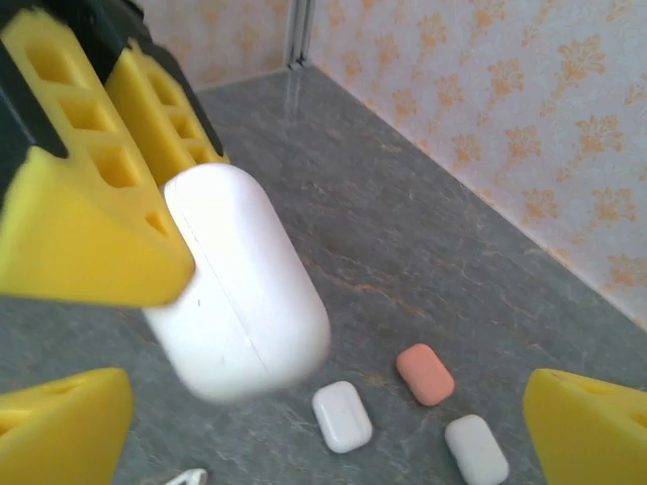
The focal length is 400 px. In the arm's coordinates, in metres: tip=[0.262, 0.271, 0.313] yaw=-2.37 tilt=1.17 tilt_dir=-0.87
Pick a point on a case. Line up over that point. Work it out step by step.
Case: pixel (243, 288)
Spot straight below the gripper: below the image
Gap right in the image ~ -0.023 m
Gap up in the image ~ 0.018 m
Image right, in the arm's axes = (cos(yaw), sin(yaw)) = (cos(-2.37), sin(-2.37)) = (-0.717, -0.697)
Image up, in the arm's axes = (-sin(yaw), cos(yaw)) = (0.697, -0.717)
Move = gap right * image right + gap up * image up = -0.023 * (-0.717, -0.697) + 0.018 * (0.697, -0.717) = (0.029, 0.003) m
New position = tip + move = (0.262, 0.271) + (0.029, 0.003) = (0.291, 0.274) m
Length of the move = sqrt(0.029**2 + 0.003**2) = 0.029 m
Already lined up (within 0.02 m)? 0.029 >= 0.02, so no
